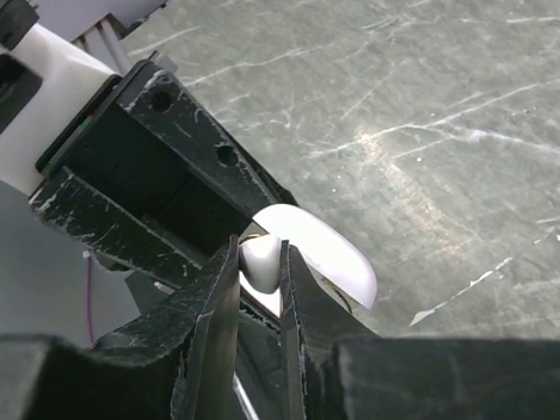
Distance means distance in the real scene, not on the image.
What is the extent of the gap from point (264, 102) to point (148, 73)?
0.374 meters

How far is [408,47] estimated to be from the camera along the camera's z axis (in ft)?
1.650

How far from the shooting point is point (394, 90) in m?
0.495

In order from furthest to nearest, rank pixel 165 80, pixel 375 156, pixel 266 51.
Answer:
pixel 266 51 → pixel 375 156 → pixel 165 80

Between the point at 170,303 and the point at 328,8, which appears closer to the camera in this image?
the point at 170,303

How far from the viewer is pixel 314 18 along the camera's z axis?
0.548m

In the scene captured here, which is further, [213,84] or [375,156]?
[213,84]

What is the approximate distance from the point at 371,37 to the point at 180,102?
0.400m

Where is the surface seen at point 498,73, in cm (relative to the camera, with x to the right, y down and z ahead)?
(21.9, -13.7, 46.7)

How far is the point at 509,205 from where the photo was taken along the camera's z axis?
17.01 inches

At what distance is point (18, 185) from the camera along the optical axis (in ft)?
0.593

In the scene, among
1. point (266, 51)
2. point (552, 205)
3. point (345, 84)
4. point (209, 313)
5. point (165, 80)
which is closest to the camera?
point (209, 313)

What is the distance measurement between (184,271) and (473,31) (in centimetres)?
43.9

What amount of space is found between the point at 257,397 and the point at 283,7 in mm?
442

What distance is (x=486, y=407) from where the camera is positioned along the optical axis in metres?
0.031

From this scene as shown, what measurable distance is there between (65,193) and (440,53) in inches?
17.20

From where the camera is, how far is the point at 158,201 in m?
0.205

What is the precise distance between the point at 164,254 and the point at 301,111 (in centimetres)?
36.6

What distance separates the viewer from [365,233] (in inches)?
18.26

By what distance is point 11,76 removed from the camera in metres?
0.149

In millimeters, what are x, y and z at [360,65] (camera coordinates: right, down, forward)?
(88, -160, 514)

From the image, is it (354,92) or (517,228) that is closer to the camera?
(517,228)

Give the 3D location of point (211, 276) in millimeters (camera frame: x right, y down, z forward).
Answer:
(-16, 16, 111)
